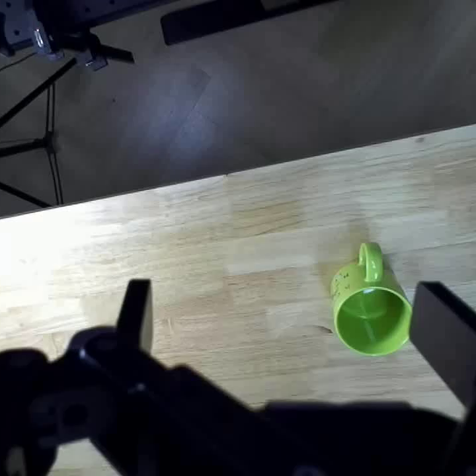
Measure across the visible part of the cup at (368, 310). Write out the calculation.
Physical size ≈ 11.8 cm
Opposite edges: (344, 265), (391, 353)
Apparent size = √((391 - 344)² + (353 - 265)²) = 100 px
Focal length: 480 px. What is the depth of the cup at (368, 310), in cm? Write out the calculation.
Distance from the camera = focal length · physical size / apparent size = 480 · 11.8 / 100 = 56.6 cm
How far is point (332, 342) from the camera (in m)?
0.66
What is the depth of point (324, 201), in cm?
61.0
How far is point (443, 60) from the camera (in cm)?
119.2
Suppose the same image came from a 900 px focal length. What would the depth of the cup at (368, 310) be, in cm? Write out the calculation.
Distance from the camera = focal length · physical size / apparent size = 900 · 11.8 / 100 = 106.2 cm
